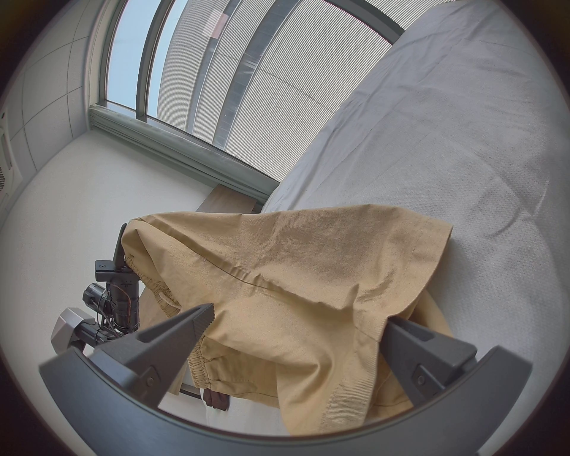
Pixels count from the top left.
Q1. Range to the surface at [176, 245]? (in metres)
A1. It's roughly 0.179 metres from the lens.

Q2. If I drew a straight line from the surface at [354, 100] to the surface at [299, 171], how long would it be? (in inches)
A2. The distance is about 16.4 inches.

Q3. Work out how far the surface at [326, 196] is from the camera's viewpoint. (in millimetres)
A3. About 337 millimetres from the camera.

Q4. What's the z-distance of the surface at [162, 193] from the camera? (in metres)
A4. The surface at [162, 193] sits about 1.072 metres away.

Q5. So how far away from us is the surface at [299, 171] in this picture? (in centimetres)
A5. Its depth is about 75.8 centimetres.

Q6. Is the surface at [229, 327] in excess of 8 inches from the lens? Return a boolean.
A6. false

